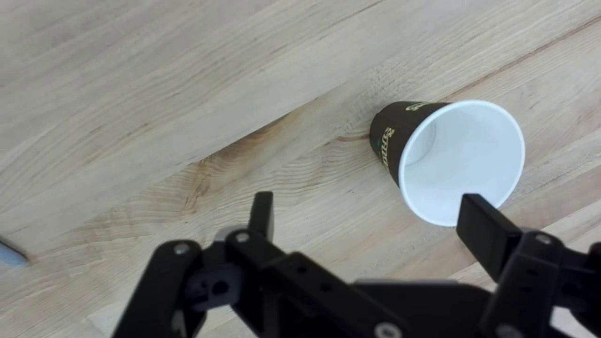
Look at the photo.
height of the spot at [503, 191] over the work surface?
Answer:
0.106 m
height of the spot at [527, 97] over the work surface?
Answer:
0.000 m
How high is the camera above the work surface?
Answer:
0.313 m
